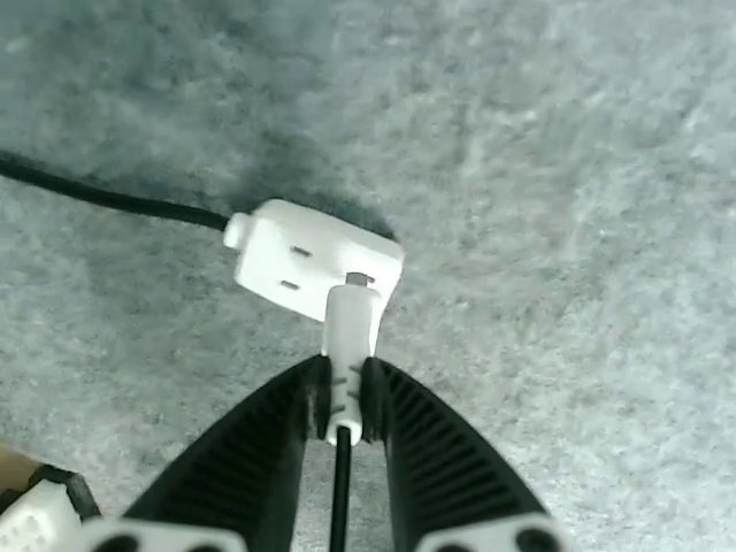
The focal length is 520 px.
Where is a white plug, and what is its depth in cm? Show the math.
Pixel: (300, 252)
Edge pixels: (226, 229), (390, 295)
Size in pixels = √((390 - 226)² + (295 - 229)²) = 177 px
Real size ≈ 5.8 cm
Depth = focal length × real size / size in pixels = 520 × 5.8 / 177 = 17.0 cm
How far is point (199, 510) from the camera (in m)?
0.080
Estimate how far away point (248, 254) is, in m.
0.166
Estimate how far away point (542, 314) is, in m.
0.186
